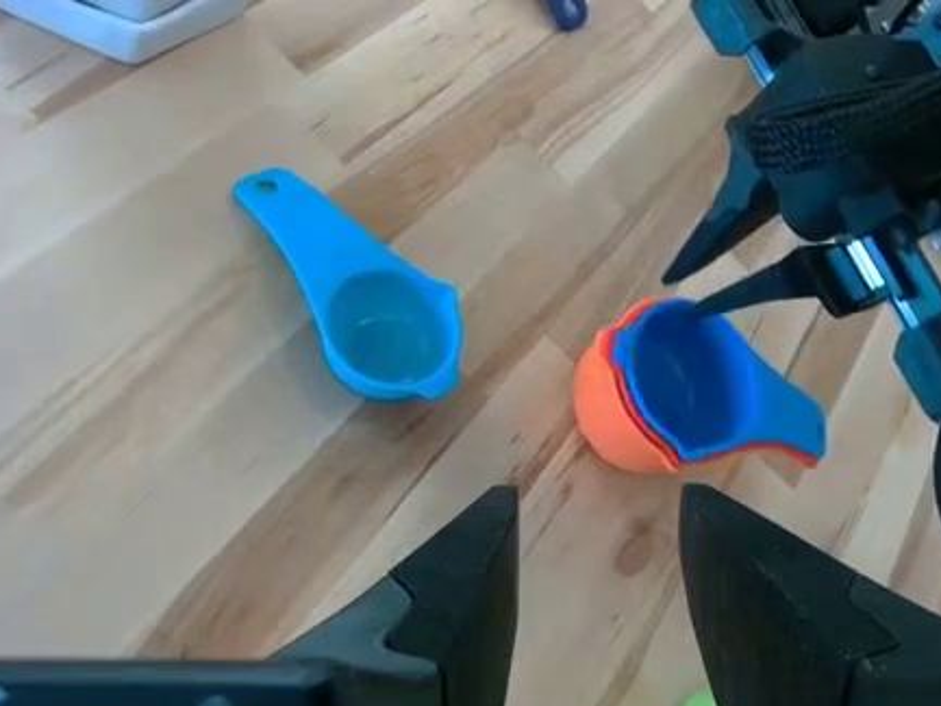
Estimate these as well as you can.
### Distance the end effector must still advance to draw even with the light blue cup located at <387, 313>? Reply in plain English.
Approximately 22.9 cm.

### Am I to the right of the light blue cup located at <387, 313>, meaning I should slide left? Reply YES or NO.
YES

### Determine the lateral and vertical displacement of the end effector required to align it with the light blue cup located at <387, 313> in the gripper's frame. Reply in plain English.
You'd move 8.5 cm to the left and 2.1 cm down.

